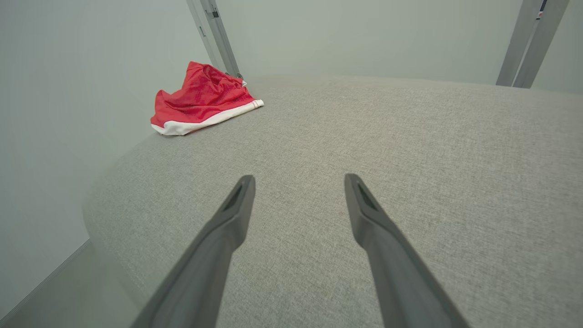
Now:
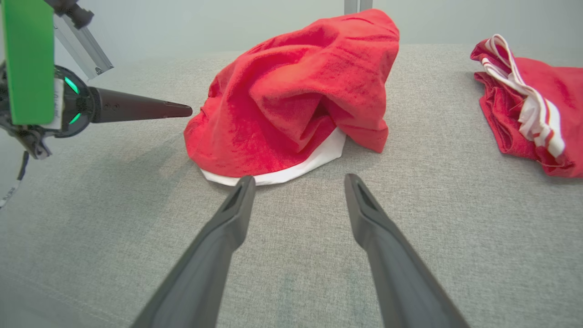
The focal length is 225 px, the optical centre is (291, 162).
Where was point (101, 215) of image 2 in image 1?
[239, 256]
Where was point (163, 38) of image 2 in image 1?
[290, 53]
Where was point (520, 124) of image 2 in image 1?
out of view
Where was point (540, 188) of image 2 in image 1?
out of view
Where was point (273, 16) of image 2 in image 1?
[416, 40]
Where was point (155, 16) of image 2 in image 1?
[288, 32]
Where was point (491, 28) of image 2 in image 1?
out of view
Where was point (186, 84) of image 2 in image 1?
[330, 113]
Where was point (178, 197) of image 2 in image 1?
[333, 269]
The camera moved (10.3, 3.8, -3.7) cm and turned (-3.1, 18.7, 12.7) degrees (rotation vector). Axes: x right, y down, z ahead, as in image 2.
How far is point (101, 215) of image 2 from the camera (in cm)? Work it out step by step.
In image 1: (239, 256)
Lens distortion: too large to triangulate
Depth ≈ 22.6 cm
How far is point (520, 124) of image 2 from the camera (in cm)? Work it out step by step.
In image 1: out of view, so can't triangulate
Depth ≈ 20.4 cm
